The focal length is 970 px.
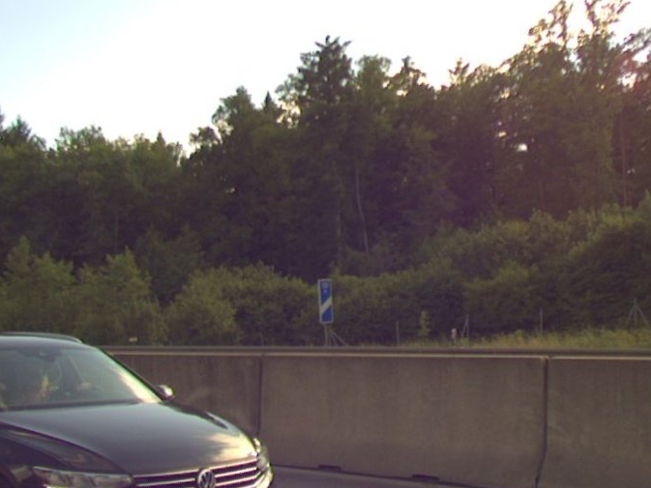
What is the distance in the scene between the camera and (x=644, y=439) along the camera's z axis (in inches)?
307

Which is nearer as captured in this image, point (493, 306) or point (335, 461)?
point (335, 461)

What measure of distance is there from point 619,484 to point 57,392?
14.8 feet

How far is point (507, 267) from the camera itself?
44383mm

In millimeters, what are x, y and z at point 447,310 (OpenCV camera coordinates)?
(5679, 3061, 44682)

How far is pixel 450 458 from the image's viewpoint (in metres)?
8.93

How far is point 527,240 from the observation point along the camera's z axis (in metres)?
46.1

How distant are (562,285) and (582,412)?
112ft

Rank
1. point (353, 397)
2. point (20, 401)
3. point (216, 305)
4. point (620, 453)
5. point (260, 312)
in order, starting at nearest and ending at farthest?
point (20, 401) → point (620, 453) → point (353, 397) → point (216, 305) → point (260, 312)

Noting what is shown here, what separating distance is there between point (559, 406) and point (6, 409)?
457 centimetres

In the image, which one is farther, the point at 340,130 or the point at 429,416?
the point at 340,130

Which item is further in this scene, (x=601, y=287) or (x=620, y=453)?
(x=601, y=287)

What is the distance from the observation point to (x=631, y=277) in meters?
39.4

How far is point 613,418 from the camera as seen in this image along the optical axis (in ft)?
26.1

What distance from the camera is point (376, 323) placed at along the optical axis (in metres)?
45.2

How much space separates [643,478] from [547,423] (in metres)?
0.99

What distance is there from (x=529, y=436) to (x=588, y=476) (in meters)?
0.66

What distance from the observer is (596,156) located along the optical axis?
76548 millimetres

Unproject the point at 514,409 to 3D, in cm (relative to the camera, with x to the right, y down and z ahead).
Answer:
(170, 145, 860)

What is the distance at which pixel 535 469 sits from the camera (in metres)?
8.28

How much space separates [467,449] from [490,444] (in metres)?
0.25

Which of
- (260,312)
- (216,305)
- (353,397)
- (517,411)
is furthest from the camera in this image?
(260,312)

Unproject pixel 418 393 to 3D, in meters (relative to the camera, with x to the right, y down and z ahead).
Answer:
(0.90, 1.42, 9.27)
